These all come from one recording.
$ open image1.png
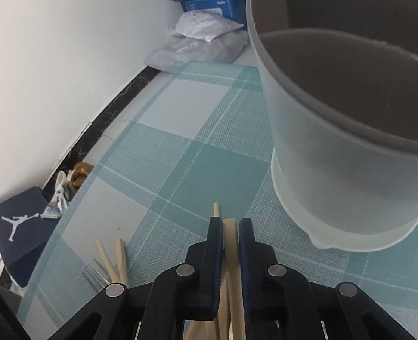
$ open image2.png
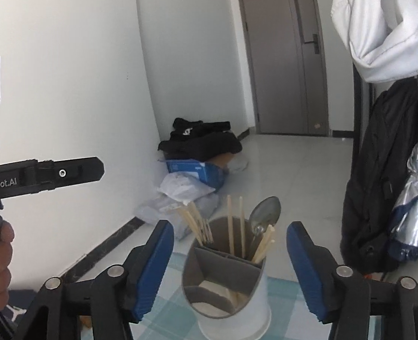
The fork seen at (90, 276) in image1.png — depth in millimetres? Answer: 158
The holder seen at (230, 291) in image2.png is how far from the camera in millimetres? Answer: 291
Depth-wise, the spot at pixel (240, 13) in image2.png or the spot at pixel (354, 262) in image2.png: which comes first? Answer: spot at pixel (354, 262) in image2.png
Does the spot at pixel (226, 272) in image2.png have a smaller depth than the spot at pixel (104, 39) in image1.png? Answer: Yes
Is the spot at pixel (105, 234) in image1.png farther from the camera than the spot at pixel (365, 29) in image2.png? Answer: No
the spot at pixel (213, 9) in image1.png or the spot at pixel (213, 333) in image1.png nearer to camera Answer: spot at pixel (213, 333) in image1.png
